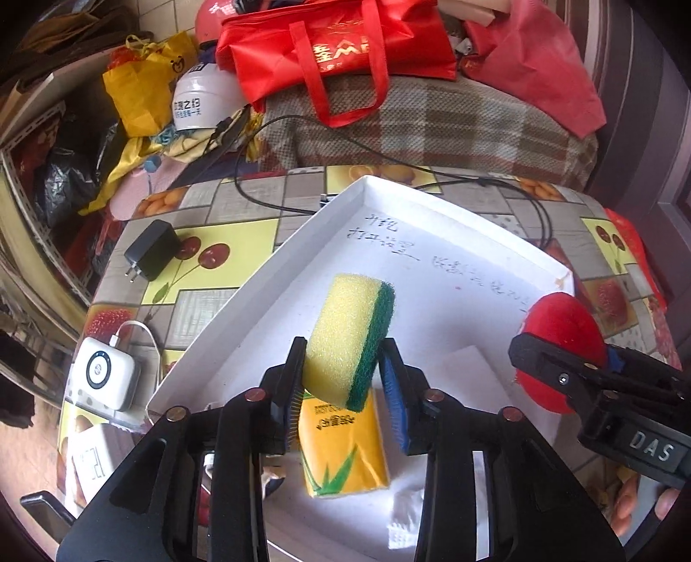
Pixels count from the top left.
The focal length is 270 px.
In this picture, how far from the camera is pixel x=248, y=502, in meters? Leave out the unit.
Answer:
0.040
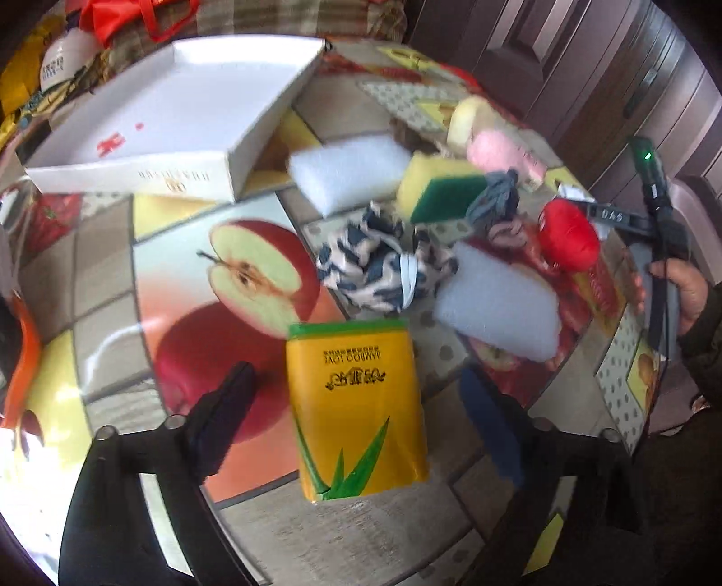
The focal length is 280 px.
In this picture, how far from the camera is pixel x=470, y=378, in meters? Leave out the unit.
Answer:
0.101
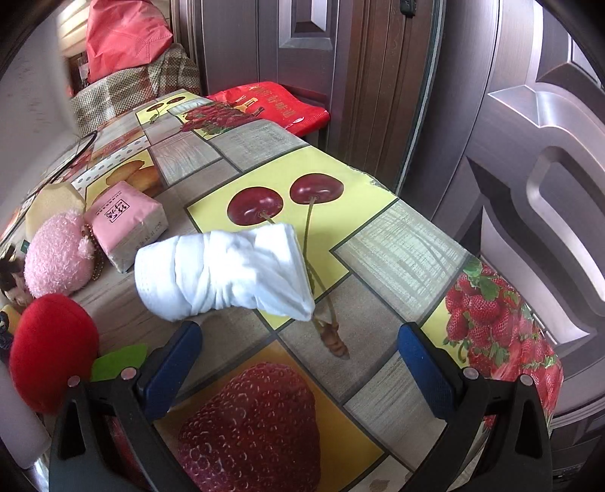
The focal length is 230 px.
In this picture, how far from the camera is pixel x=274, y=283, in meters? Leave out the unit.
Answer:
0.094
